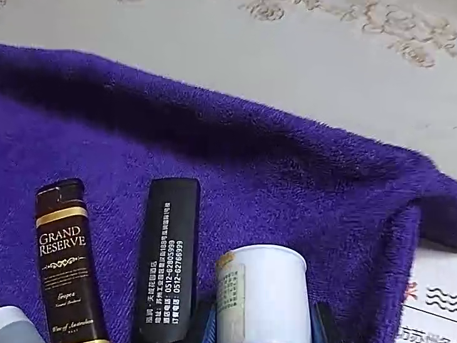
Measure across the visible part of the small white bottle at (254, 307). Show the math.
Actual size ≈ 2.7 cm
Edge pixels: (215, 307), (309, 307)
Apparent size = 309 - 215 = 94 px
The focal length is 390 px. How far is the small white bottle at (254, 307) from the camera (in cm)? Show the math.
Depth = focal length * actual size / apparent size = 390 * 2.7 / 94 = 11.2 cm
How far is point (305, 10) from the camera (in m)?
0.259
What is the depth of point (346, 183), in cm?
14.5
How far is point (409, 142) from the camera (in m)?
0.198
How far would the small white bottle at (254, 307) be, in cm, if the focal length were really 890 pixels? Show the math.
Depth = focal length * actual size / apparent size = 890 * 2.7 / 94 = 25.6 cm
